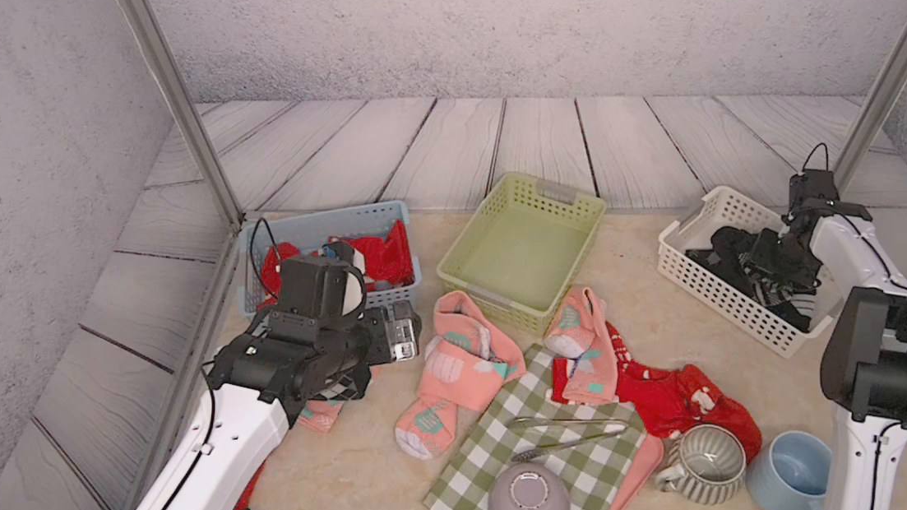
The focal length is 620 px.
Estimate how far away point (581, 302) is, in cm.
101.7
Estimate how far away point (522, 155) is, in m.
1.177
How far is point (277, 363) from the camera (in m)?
0.533
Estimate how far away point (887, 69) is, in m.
1.021
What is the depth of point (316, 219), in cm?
114.0
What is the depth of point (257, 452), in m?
0.503
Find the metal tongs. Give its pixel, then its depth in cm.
(595, 428), 93.2 cm
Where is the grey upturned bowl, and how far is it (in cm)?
(529, 505), 79.8 cm
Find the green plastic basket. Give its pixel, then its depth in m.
(519, 243), 1.196 m
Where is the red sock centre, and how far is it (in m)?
(665, 405), 0.916 m
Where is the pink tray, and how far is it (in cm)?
(646, 464), 89.5 cm
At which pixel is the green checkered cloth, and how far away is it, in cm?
(592, 446), 91.4 cm
